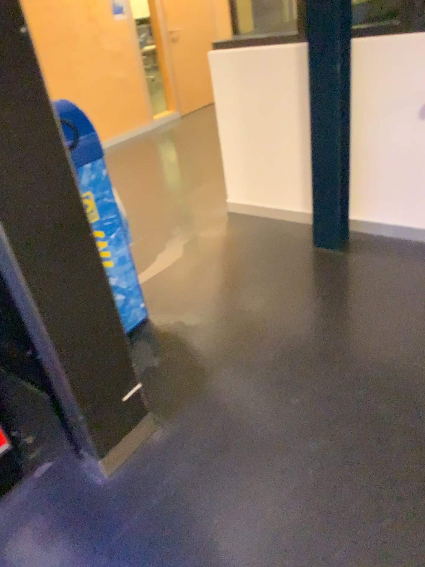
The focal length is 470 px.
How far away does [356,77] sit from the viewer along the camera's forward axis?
2.44 metres

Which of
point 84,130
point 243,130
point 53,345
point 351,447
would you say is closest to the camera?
point 53,345

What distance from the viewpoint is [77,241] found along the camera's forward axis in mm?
1300

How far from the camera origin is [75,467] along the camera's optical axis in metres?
1.66

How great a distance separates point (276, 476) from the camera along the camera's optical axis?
4.98 ft

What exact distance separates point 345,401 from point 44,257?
1.19 meters

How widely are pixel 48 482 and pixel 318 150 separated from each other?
1978 millimetres

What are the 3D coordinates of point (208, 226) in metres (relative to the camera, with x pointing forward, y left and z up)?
(3.25, 0.02, 0.36)

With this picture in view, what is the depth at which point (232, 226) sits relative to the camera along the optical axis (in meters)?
3.19

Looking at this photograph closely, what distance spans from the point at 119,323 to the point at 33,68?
0.89 m

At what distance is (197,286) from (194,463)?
114 cm

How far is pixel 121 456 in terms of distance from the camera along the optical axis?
165cm

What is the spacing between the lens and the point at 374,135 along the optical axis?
2.54 m

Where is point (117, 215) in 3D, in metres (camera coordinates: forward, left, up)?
(2.13, 0.43, 0.28)

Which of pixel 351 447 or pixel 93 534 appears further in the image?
pixel 351 447

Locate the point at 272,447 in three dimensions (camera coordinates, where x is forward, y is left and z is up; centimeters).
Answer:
(162, -21, -59)

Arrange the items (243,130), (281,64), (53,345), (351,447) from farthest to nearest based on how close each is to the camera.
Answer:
(243,130) → (281,64) → (351,447) → (53,345)

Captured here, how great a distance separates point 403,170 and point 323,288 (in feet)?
2.64

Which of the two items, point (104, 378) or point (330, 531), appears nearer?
point (330, 531)

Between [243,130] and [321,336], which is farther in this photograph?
[243,130]

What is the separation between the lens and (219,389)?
6.21 feet

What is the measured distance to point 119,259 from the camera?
2166 millimetres

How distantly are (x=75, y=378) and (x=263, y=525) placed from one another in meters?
0.71
